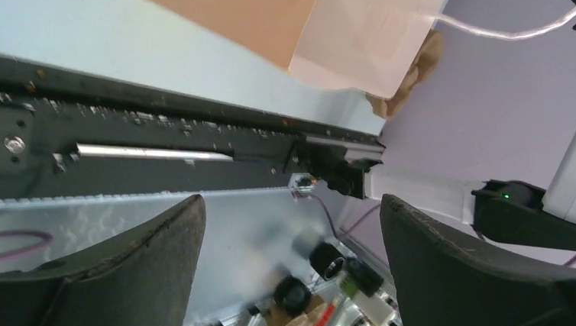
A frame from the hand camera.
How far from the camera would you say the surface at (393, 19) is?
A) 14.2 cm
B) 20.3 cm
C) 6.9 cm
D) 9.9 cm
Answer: B
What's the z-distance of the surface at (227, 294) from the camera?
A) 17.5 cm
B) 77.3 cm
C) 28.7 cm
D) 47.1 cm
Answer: B
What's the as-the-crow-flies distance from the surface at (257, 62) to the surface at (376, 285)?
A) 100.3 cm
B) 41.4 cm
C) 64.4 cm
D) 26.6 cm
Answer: A
